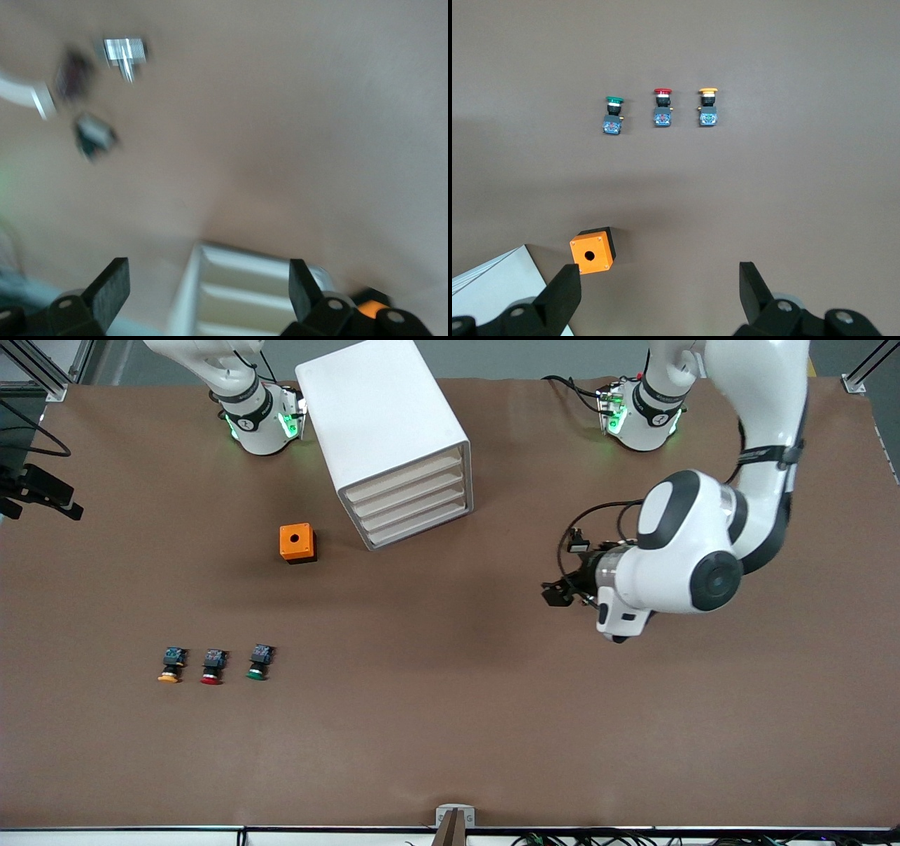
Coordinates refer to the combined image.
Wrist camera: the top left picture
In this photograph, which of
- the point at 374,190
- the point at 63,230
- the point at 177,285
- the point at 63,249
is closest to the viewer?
the point at 374,190

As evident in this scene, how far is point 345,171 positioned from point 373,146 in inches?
2.16

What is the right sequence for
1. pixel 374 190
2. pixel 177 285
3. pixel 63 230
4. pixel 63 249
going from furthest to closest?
1. pixel 177 285
2. pixel 63 249
3. pixel 63 230
4. pixel 374 190

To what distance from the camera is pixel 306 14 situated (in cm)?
29.2

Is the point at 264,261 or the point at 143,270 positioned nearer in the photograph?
the point at 264,261

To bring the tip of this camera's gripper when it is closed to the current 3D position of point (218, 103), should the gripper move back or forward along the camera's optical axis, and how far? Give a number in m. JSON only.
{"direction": "forward", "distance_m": 0.199}

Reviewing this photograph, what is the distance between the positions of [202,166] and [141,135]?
0.102 m

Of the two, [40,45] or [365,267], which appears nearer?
[40,45]

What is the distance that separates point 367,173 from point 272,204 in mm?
159

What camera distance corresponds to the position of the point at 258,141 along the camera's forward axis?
39.7cm

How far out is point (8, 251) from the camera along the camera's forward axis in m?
0.615

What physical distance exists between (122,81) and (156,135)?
0.283 feet

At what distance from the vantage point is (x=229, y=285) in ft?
1.679

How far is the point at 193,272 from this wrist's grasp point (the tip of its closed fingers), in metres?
0.366

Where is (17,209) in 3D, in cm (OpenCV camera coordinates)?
(-40.5, 7.5, 52.3)

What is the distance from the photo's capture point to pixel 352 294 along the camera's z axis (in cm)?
64.5

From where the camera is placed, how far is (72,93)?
342mm

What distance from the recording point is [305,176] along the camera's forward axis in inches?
16.99

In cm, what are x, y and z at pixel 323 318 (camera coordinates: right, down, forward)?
(3.5, 5.3, 9.6)

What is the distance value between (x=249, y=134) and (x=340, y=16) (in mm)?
177

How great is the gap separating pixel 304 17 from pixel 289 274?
272mm

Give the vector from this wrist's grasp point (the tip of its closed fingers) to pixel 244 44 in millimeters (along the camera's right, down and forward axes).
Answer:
(32, -210, 150)

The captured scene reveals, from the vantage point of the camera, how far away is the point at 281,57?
0.321 meters

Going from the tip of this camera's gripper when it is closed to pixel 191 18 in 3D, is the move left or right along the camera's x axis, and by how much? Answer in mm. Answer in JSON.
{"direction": "left", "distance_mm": 29}

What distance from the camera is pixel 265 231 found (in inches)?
20.49

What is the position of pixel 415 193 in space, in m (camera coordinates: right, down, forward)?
(0.309, 0.037, 0.439)
